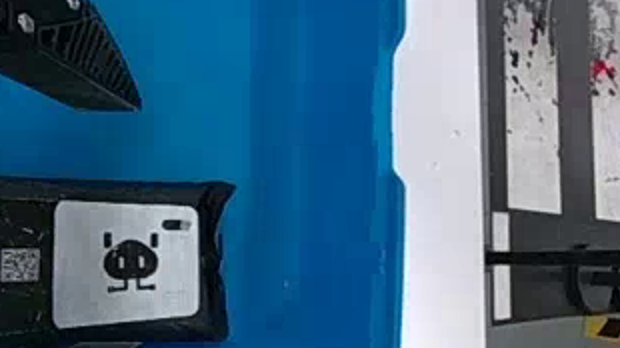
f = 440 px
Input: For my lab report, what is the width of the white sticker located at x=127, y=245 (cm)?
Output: 6.6 cm.
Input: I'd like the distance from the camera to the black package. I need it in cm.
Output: 19.8 cm.
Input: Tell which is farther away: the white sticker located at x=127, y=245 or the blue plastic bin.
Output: The blue plastic bin.
